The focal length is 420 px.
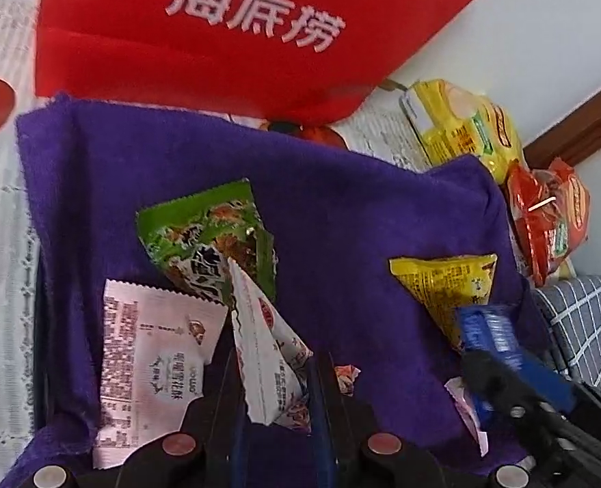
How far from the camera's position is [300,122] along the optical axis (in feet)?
0.974

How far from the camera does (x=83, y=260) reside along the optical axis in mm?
171

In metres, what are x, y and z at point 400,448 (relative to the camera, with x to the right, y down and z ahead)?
(0.020, 0.039, 0.073)

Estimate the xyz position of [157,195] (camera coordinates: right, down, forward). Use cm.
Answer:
(-7.3, -2.5, 20.6)

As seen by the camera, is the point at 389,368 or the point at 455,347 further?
the point at 455,347

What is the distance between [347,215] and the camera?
0.277 m

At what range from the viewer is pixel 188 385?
15.9 cm

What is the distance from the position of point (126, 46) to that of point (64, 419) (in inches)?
7.27

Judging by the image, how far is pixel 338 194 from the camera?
0.270 metres

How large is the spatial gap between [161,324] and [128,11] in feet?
0.503

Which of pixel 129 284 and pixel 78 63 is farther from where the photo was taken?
pixel 78 63

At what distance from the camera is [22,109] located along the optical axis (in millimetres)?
198

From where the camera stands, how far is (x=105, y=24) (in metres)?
0.178

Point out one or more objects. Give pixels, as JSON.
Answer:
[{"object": "slippery white-and-pink wrapper", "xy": [268, 363]}]

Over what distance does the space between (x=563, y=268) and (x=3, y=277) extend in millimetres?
546

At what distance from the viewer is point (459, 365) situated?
27.3cm

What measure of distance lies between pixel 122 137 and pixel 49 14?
80 millimetres

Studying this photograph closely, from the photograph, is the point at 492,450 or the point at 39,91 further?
the point at 492,450
